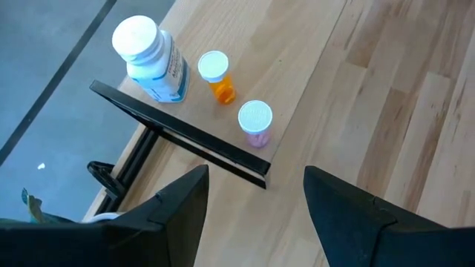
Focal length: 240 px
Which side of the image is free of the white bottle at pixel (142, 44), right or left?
Right.
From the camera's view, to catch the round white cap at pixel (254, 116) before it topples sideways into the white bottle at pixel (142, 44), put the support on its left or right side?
Left.
